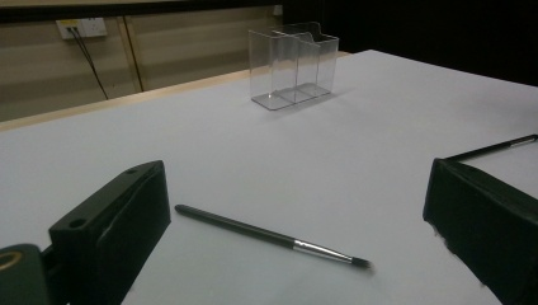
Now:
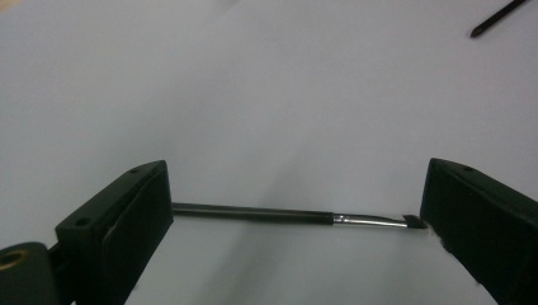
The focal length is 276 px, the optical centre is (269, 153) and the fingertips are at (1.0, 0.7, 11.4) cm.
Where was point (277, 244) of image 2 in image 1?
[253, 257]
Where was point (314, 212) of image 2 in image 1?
[281, 235]
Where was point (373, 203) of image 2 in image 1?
[330, 241]
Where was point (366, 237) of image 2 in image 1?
[317, 261]
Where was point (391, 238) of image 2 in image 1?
[338, 269]
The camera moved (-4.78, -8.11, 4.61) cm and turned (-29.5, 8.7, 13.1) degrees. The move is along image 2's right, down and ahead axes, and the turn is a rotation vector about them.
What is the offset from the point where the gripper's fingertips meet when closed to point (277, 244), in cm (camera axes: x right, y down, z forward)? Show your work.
Same point in image 1: (253, 257)
Lens distortion: small
With the camera's turn undone = (253, 257) rotated by (29.5, -8.7, -13.1) degrees = (219, 117)
Shift in y = 117 - 244 = -127 px
Pixels from centre = 117 - 153 = -36 px
Depth = (focal length * move down - pixels from centre * move ahead) / shift = (276 * (-8.11) - (-36) * 4.61) / (-127) = (-2238.36 - (-165.96)) / (-127) = -2072.4 / (-127) = 16.3 cm
Right of the camera = (x - centre x) * depth / focal length = (277 - 269) * 16.3 / 276 = 0.5 cm
Down from the camera = (y - centre y) * depth / focal length = (244 - 153) * 16.3 / 276 = 5.4 cm
From the fingertips = (right, down, depth) - fingertips = (0.5, 5.4, 16.3) - (1.0, 0.7, 11.4) = (-0.5, 4.7, 4.9) cm
If I closed now, would that point be between the fingertips? no
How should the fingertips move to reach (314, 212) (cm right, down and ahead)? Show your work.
Same point in image 1: (281, 235)
Lens distortion: small
With the camera's turn undone = (281, 235) rotated by (29.5, -8.7, -13.1) degrees = (240, 91)
Shift in y = 91 - 212 = -121 px
Pixels from centre = 91 - 153 = -62 px
Depth = (focal length * move down - pixels from centre * move ahead) / shift = (276 * (-8.11) - (-62) * 4.61) / (-121) = (-2238.36 - (-285.82)) / (-121) = -1952.54 / (-121) = 16.1 cm
Right of the camera = (x - centre x) * depth / focal length = (314 - 269) * 16.1 / 276 = 2.6 cm
Down from the camera = (y - centre y) * depth / focal length = (212 - 153) * 16.1 / 276 = 3.4 cm
From the fingertips = (right, down, depth) - fingertips = (2.6, 3.4, 16.1) - (1.0, 0.7, 11.4) = (1.6, 2.7, 4.7) cm
If I closed now, would that point be between the fingertips? no
